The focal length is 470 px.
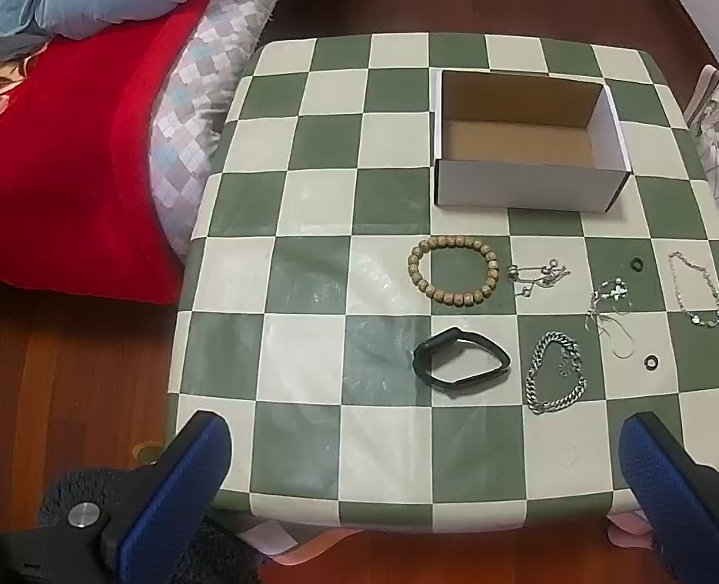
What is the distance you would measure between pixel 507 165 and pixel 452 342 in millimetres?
159

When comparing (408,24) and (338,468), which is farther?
(408,24)

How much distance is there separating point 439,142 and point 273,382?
0.839 feet

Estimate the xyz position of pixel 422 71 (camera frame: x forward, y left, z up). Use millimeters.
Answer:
(531, -72, 270)

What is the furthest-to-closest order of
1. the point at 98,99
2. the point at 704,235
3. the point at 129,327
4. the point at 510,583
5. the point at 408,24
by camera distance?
1. the point at 408,24
2. the point at 129,327
3. the point at 510,583
4. the point at 98,99
5. the point at 704,235

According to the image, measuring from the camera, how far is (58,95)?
53.8 cm

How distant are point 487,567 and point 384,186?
64.1 centimetres

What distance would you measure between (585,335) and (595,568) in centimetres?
56.0

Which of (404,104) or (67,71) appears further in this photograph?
(67,71)

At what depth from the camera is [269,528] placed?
427 mm

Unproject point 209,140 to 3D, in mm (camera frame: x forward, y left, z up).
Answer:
(546, 191, 185)

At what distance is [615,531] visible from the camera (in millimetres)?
637

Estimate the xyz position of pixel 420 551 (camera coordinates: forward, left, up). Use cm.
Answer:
(70.9, -9.0, -44.0)

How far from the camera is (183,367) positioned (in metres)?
0.42

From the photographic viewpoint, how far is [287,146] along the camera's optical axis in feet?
1.66

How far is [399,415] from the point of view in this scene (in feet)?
1.25

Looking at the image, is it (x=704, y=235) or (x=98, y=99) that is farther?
(x=98, y=99)

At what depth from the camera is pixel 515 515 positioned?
1.107 feet

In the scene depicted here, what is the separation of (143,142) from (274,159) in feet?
0.56

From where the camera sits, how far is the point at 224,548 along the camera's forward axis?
377mm

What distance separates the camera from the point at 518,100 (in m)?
0.45

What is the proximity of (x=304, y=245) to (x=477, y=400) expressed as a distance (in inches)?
8.54

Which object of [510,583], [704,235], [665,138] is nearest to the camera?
[704,235]
